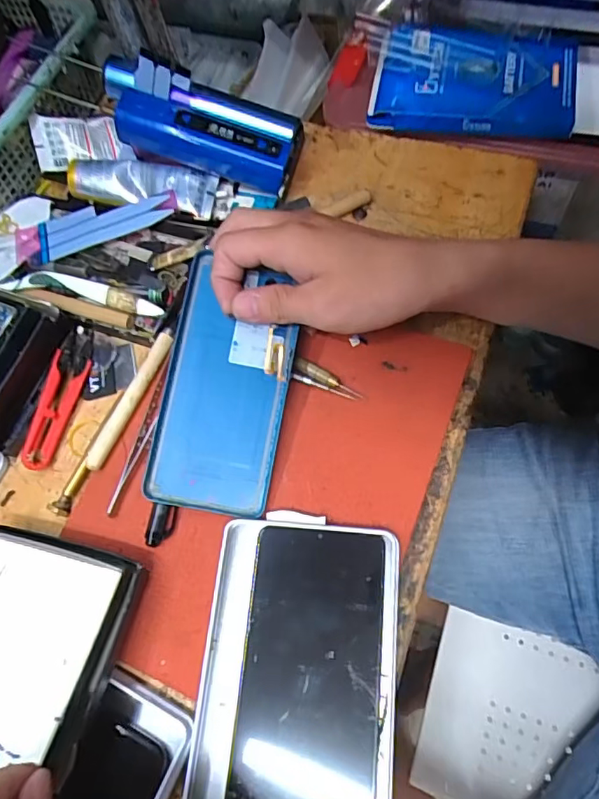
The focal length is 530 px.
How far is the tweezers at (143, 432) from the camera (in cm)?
34.9
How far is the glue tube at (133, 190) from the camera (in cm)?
42.1
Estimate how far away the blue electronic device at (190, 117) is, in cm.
40.5
